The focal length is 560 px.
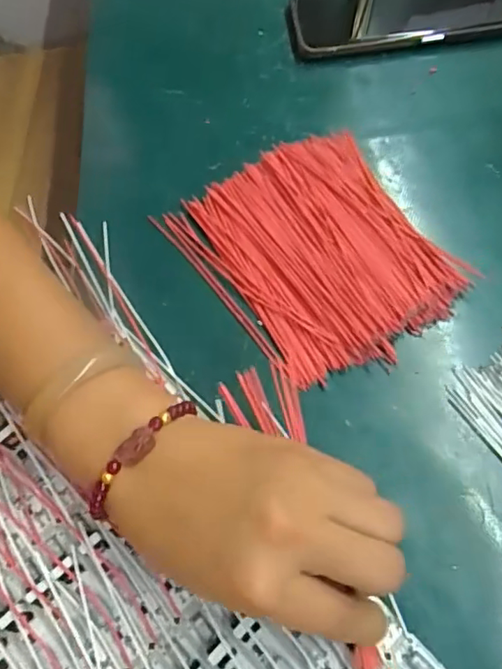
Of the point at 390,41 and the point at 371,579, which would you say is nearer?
the point at 371,579

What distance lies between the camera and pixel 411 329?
32.2cm

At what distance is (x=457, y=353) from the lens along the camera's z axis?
31.3 centimetres

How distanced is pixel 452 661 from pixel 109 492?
0.170 m

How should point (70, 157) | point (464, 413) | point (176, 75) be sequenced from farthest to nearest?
1. point (70, 157)
2. point (176, 75)
3. point (464, 413)

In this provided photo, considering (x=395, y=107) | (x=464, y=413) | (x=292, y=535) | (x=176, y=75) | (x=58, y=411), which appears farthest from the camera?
(x=176, y=75)

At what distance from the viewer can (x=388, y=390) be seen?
31.0cm

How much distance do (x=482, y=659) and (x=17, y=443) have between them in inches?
9.75

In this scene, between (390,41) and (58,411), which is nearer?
(58,411)

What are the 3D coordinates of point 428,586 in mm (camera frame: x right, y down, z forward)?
(83, 119, 266)

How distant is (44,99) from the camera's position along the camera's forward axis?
0.716 m

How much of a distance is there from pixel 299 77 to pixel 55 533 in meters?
0.350

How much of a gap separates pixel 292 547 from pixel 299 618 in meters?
0.029

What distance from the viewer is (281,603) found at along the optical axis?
7.79 inches

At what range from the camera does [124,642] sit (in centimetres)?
26.0

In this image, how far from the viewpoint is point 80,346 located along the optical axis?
25.5 cm

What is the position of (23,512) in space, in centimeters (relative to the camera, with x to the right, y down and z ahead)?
(-11.6, 9.1, 28.5)

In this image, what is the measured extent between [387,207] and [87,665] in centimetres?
29.6

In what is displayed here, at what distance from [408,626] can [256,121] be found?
329 mm

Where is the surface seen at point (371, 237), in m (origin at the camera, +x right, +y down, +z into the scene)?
(0.072, -0.059, 0.335)

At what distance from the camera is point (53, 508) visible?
284 millimetres

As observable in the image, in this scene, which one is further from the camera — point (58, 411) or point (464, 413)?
point (464, 413)

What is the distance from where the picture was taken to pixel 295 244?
335mm
